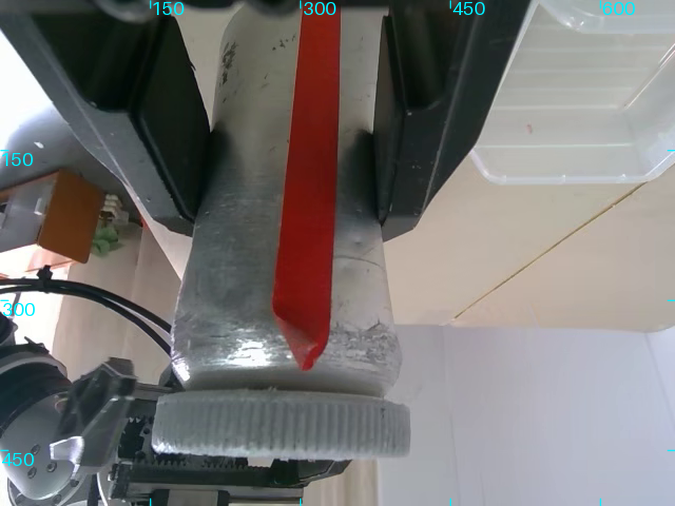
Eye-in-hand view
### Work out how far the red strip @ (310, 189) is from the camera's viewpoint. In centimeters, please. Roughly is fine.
around 7 cm

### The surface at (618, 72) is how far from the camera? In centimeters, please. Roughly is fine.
around 23 cm

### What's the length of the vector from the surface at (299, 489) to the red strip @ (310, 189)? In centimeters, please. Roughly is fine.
around 13 cm

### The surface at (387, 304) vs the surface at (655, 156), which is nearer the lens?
the surface at (387, 304)

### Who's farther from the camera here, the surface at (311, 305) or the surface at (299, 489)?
the surface at (299, 489)

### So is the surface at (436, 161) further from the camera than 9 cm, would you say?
no

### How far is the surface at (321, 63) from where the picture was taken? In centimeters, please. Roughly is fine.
around 8 cm

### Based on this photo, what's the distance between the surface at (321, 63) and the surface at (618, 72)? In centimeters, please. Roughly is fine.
around 23 cm

